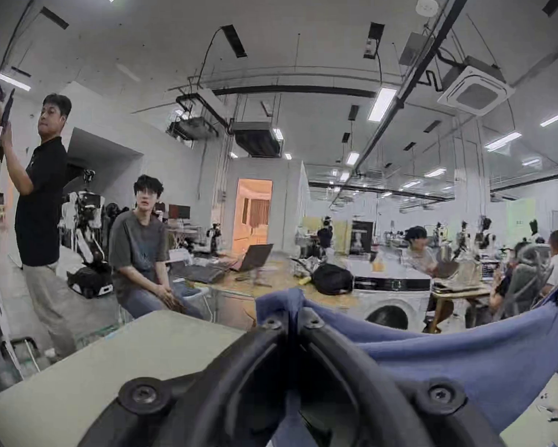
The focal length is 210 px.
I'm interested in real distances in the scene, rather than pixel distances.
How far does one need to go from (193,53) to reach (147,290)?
5853 mm

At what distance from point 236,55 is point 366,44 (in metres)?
3.243

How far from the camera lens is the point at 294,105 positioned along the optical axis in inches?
254.65

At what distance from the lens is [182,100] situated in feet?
12.667

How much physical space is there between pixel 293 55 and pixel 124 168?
4.947 metres

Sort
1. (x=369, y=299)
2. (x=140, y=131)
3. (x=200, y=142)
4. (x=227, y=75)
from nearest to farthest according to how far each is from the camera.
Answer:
(x=369, y=299) < (x=140, y=131) < (x=227, y=75) < (x=200, y=142)

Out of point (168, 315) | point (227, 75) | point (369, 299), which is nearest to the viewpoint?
point (168, 315)

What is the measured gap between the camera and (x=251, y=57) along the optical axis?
14.022ft

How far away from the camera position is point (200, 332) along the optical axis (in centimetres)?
88.8

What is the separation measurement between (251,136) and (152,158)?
2575 mm

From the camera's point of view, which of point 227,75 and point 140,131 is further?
point 227,75

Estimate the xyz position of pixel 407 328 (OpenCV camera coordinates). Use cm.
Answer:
(90.2, 75.3, 117.4)

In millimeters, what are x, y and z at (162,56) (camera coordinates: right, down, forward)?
(-3271, -4524, 3919)

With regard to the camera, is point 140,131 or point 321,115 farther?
point 321,115

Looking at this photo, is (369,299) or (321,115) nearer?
(369,299)

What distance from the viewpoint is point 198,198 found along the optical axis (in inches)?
232.30

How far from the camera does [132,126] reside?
3518mm

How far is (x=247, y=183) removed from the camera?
6.516 metres

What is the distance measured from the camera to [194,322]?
0.971 m

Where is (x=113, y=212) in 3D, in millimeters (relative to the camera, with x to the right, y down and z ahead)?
(-3569, -217, 3602)

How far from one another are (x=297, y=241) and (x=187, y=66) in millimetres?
6202

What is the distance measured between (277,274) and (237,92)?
380.3cm

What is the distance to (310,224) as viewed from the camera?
7.441 metres
